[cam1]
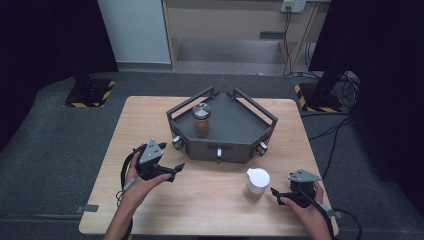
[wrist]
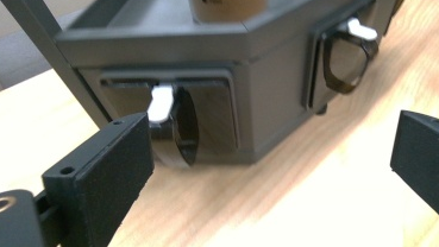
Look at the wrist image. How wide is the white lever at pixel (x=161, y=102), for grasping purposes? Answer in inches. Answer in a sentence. I'd estimate 0.4 inches.
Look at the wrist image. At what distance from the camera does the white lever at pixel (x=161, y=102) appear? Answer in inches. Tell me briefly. Looks like 4.7 inches.
